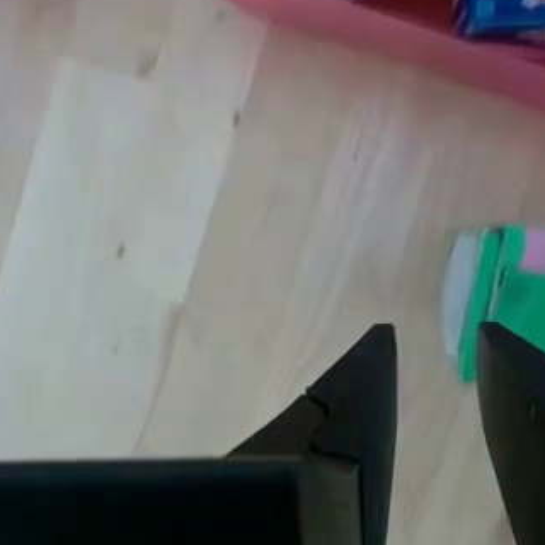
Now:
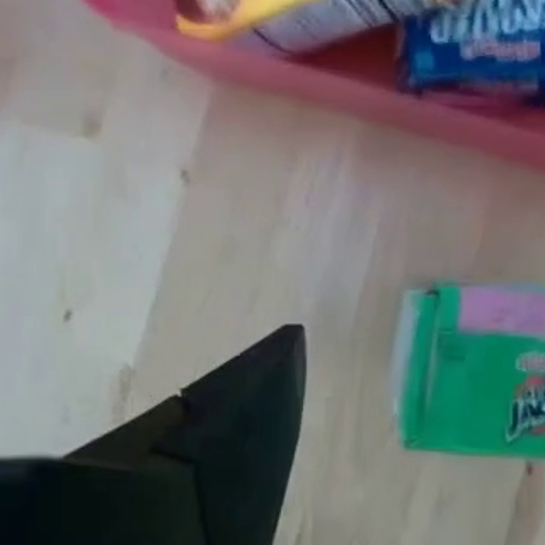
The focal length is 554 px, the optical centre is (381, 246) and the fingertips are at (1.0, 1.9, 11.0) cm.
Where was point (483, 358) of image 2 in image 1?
[543, 300]
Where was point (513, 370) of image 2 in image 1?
out of view
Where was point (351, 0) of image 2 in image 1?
out of view
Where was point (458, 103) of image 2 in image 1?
[516, 53]
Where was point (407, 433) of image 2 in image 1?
[464, 372]
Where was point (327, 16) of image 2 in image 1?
out of view
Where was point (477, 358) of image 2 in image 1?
[537, 300]
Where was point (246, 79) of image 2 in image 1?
[303, 21]
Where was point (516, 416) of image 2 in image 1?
out of view
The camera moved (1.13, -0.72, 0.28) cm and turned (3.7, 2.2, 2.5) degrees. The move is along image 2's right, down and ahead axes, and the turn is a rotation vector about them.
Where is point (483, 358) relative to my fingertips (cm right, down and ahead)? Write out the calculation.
Match in image 1: (543, 300)
Lens distortion: small
Corrected for the turn = (543, 300) rotated by (-3.7, -2.2, -2.5) degrees = (524, 329)
Disparity in x = 524 - 483 = 41 px
Pixels from centre = 524 - 381 = 143 px
Depth = (focal length * move right - pixels from centre * move ahead) / disparity = (554 * 1.13 - 143 * 0.28) / 41 = (626.02 - 40.04) / 41 = 585.98 / 41 = 14.3 cm
Right of the camera = (x - centre x) * depth / focal length = (483 - 381) * 14.3 / 554 = 2.6 cm
Down from the camera = (y - centre y) * depth / focal length = (358 - 246) * 14.3 / 554 = 2.9 cm
From the fingertips = (right, down, depth) - fingertips = (2.6, 2.9, 14.3) - (1.0, 1.9, 11.0) = (1.6, 1.0, 3.3) cm
Between the fingers? no
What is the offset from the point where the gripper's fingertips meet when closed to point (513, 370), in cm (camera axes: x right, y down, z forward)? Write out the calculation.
Match in image 1: out of view, so can't triangulate
Depth ≈ 13.9 cm
Right of the camera = (x - centre x) * depth / focal length = (513 - 381) * 13.9 / 554 = 3.3 cm
Down from the camera = (y - centre y) * depth / focal length = (370 - 246) * 13.9 / 554 = 3.1 cm
From the fingertips = (right, down, depth) - fingertips = (3.3, 3.1, 13.9) - (1.0, 1.9, 11.0) = (2.3, 1.2, 2.9) cm
Between the fingers? no
